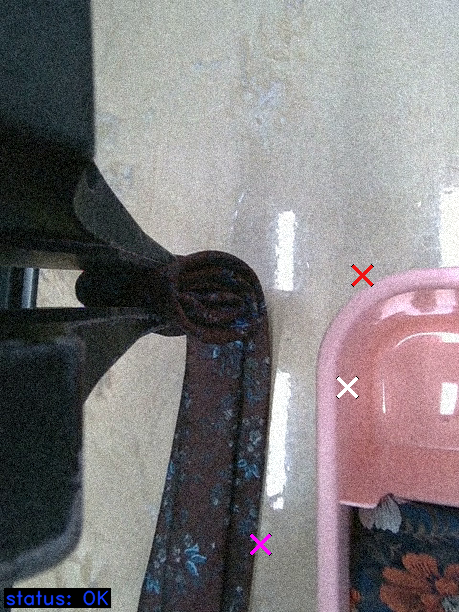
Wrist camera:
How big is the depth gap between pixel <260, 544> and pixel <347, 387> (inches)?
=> 3.0 in.
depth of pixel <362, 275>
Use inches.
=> 7.2 in.
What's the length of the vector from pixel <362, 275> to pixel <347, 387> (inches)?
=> 3.3 in.
